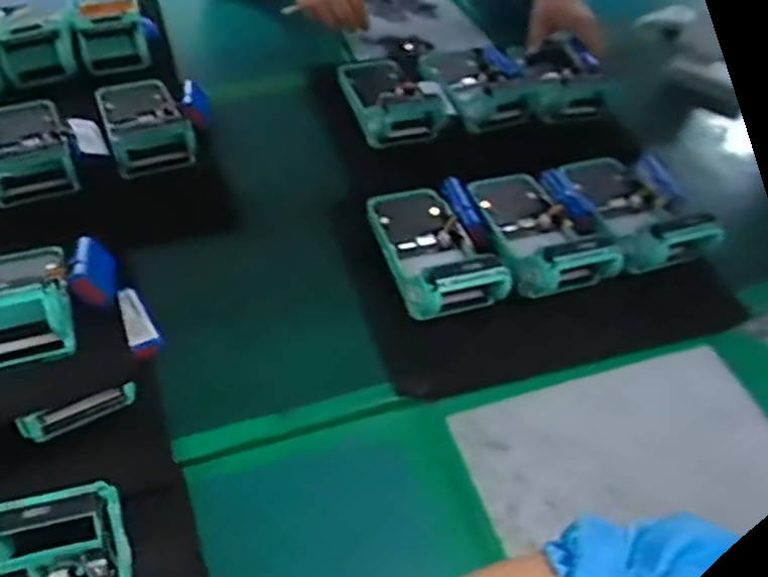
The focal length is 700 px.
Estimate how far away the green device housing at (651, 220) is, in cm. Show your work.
Opposite edges: (558, 167), (723, 238)
Physical size ~ 17.6 cm
Size in pixels = sqrt((723 - 558)**2 + (238 - 167)**2) = 180 px
Distance = focal length * physical size / size in pixels = 700 * 17.6 / 180 = 68.4 cm
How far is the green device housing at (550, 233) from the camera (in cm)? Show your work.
Opposite edges: (522, 173), (577, 290)
Physical size ~ 12.3 cm
Size in pixels = sqrt((577 - 522)**2 + (290 - 173)**2) = 129 px
Distance = focal length * physical size / size in pixels = 700 * 12.3 / 129 = 66.7 cm
